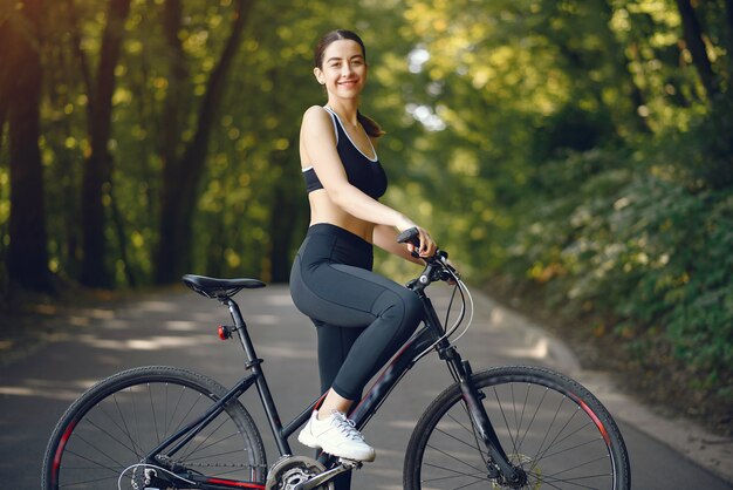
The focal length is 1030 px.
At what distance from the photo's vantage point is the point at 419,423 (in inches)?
151

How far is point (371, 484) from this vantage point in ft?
17.2

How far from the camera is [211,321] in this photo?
13.5 meters

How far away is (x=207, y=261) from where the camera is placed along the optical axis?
35.8 metres

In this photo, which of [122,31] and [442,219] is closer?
[122,31]

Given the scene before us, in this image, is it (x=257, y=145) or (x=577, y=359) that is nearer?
(x=577, y=359)

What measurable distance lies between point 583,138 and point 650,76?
4.96ft

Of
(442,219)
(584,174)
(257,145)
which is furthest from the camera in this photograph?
(442,219)

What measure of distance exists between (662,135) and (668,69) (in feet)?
5.99

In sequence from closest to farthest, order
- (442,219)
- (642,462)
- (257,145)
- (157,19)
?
(642,462), (157,19), (257,145), (442,219)

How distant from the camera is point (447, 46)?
2588 cm

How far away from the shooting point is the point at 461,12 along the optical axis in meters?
19.5

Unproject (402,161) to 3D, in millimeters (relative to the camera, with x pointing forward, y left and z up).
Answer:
(33750, -1166, 2733)

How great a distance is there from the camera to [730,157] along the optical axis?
9250 millimetres

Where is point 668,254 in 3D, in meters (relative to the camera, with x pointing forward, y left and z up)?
(8.88, -2.59, -0.09)

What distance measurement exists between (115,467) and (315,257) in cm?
126

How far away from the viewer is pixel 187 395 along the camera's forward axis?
397 cm

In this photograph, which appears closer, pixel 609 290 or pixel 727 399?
pixel 727 399

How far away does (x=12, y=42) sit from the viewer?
12617mm

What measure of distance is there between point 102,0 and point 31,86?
2873mm

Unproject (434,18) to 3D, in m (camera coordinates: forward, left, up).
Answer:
(22.28, -1.48, 4.88)

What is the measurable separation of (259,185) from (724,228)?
25.6 meters

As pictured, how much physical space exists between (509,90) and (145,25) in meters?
9.71
